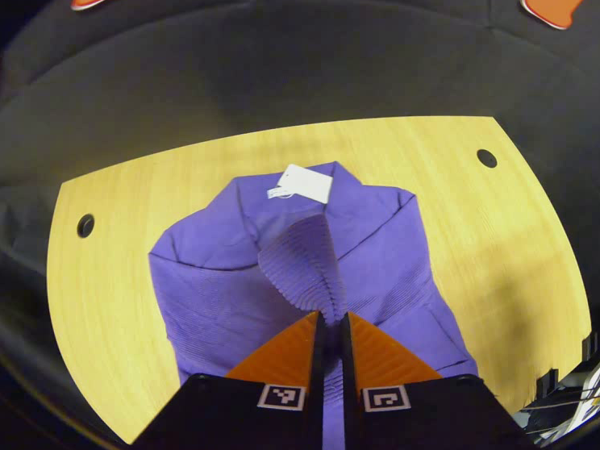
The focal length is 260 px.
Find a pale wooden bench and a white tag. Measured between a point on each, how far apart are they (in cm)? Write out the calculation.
Pale wooden bench: at (512, 253), depth ≈ 36.4 cm
White tag: at (304, 182), depth ≈ 38.7 cm
Offset across the image ≈ 37.9 cm
Depth offset = 38.7 - 36.4 = 2.3 cm
Total distance = sqrt(offset across the image^2 + depth offset^2) = sqrt(37.9^2 + 2.3^2) = 38.0 cm
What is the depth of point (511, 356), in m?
0.283
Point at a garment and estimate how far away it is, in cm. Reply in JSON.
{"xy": [237, 278], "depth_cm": 30.4}
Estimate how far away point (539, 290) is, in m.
0.337
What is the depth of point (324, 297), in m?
0.144
